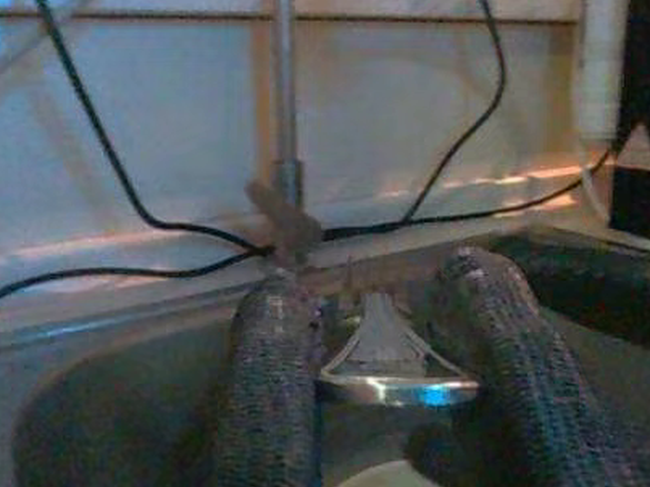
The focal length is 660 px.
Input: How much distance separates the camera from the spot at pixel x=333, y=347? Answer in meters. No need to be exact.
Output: 0.09
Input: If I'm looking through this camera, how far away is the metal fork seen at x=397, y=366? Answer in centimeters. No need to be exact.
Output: 8
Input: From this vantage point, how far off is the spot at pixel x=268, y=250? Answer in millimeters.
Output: 551
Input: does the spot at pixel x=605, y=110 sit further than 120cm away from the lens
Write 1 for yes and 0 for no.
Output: 0
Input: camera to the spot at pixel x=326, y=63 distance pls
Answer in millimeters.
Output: 578
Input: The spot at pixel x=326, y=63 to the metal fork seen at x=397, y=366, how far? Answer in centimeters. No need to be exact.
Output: 52
